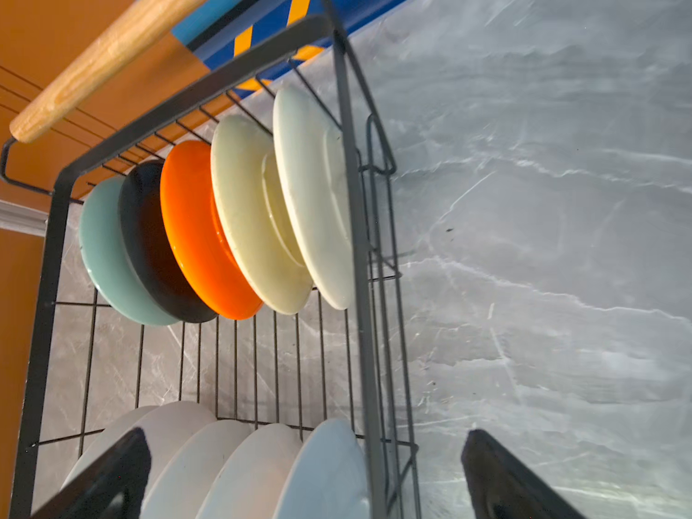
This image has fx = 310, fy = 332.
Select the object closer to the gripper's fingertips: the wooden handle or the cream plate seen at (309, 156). cream plate
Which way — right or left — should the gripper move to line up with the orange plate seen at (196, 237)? left
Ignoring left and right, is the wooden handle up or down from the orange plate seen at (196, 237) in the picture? up
